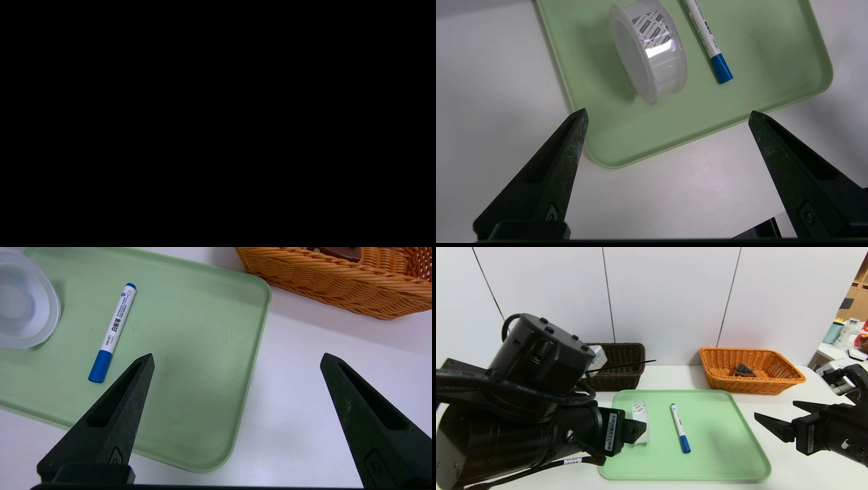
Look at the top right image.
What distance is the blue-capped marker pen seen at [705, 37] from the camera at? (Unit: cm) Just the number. 29.0
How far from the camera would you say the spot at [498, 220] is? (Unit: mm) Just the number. 61
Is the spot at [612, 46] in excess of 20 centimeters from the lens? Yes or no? yes
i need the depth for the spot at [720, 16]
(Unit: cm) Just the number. 31.4
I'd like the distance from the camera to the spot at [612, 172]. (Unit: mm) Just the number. 265
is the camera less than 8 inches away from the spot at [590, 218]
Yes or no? no
